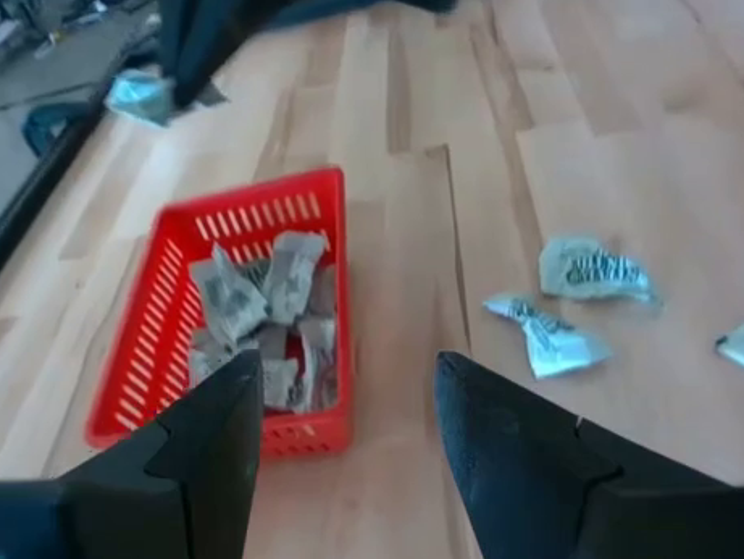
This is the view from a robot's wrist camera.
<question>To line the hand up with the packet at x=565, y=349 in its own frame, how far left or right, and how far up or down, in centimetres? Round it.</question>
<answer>Right: 10 centimetres; down: 5 centimetres</answer>
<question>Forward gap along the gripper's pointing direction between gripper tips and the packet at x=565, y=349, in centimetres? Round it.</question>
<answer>10 centimetres</answer>
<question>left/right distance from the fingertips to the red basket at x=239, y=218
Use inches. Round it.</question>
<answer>Left: 2 inches</answer>
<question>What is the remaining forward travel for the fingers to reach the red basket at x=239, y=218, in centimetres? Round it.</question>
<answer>21 centimetres</answer>
